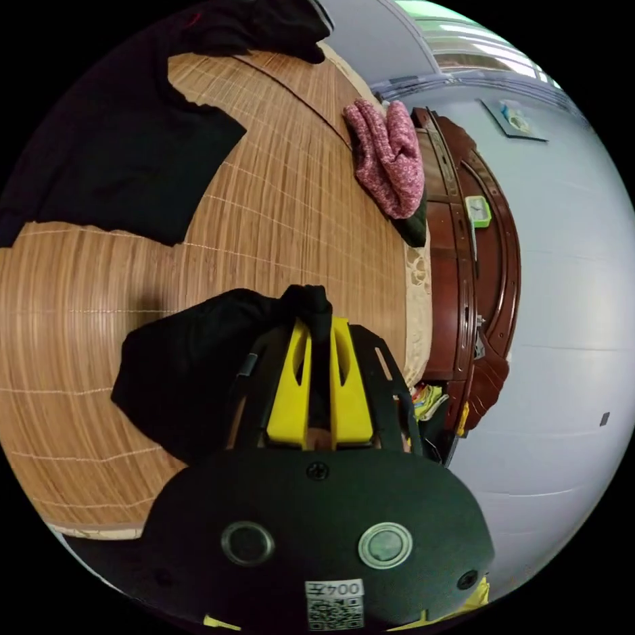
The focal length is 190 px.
Q1. which one is more distant the spot at (166,224) or the spot at (389,176)
A1. The spot at (389,176) is further away.

Q2. I need the actual distance from the spot at (149,286) to the spot at (364,215), not the on-screen one.
A2. That's roughly 55.5 cm.

Q3. How far does the spot at (347,235) lie from the point of view of this shot?
A3. It's 43.6 cm away.

Q4. The spot at (364,215) is how far from the camera?
A4. 51.6 cm.

